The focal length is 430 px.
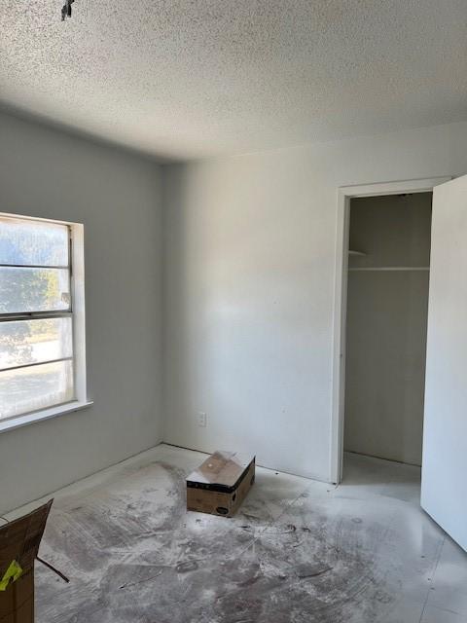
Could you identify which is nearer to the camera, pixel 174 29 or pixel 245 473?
pixel 174 29

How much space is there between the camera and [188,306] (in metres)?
3.96

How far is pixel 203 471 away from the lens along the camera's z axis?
3.00 m

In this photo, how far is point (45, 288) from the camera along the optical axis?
10.2 feet

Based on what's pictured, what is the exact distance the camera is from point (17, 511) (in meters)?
2.84

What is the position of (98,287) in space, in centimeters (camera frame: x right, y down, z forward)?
(-106, -19, 341)

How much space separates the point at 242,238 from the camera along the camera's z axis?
3.62m

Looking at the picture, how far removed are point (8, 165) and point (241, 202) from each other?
1728 mm

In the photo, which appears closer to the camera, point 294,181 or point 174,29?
point 174,29

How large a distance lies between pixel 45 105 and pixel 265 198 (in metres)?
1.68

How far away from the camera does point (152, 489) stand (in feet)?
10.5

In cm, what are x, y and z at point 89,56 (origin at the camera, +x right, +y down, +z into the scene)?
(-66, -118, 201)

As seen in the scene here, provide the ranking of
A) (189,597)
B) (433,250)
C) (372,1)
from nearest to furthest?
(372,1) < (189,597) < (433,250)

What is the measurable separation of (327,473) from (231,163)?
262 cm

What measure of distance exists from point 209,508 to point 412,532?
1264 millimetres

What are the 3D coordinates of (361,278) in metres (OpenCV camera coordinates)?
(1.14, -0.29, 3.87)

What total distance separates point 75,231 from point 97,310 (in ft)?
2.05

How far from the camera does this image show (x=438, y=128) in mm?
2855

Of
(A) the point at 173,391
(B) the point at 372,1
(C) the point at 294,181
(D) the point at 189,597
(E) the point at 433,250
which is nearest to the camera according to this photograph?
(B) the point at 372,1

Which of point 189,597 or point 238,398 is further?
point 238,398

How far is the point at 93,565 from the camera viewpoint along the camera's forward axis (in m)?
2.32

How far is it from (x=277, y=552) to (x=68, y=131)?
303 centimetres

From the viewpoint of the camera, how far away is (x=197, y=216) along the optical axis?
12.6ft
